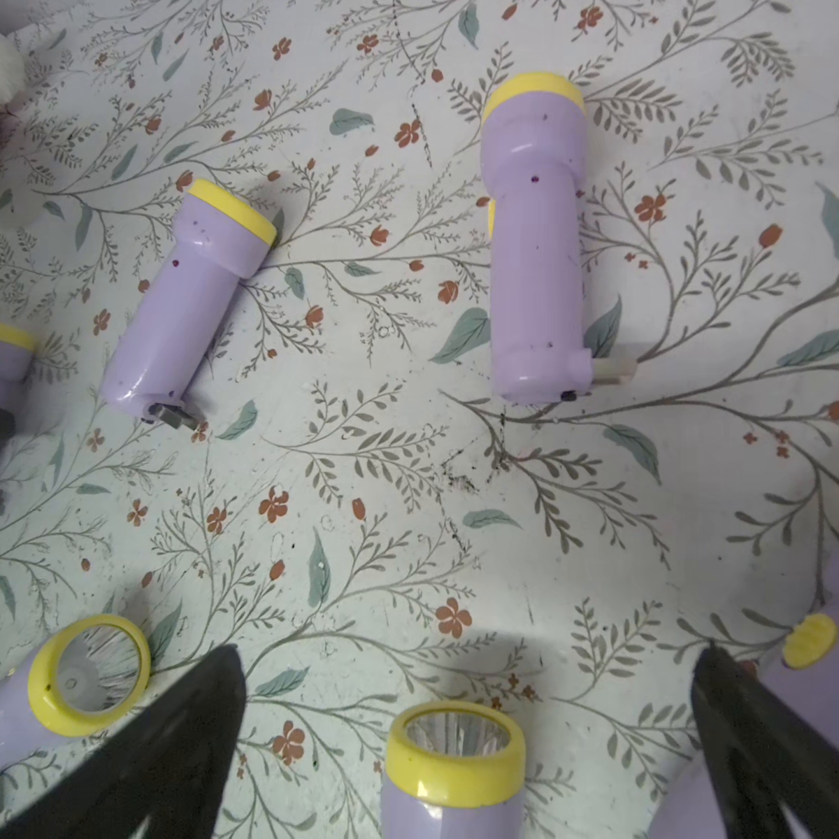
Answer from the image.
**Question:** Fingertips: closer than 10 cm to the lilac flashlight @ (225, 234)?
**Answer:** No

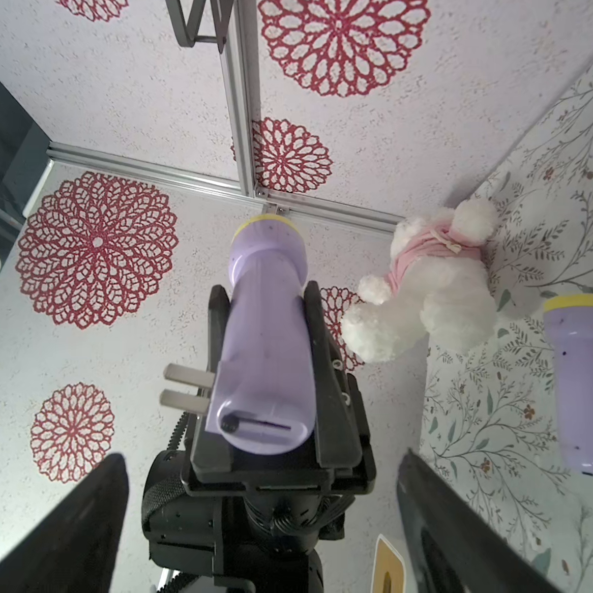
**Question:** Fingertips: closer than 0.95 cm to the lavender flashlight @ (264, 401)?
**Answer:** No

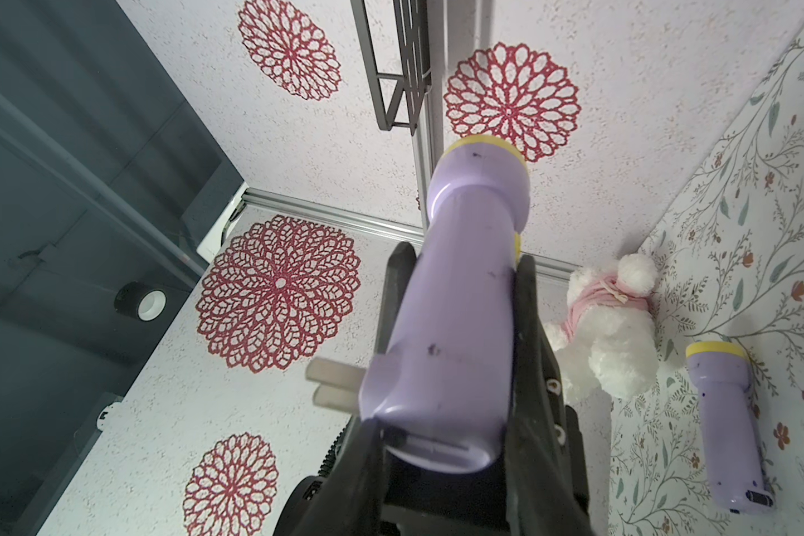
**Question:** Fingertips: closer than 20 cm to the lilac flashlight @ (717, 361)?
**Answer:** No

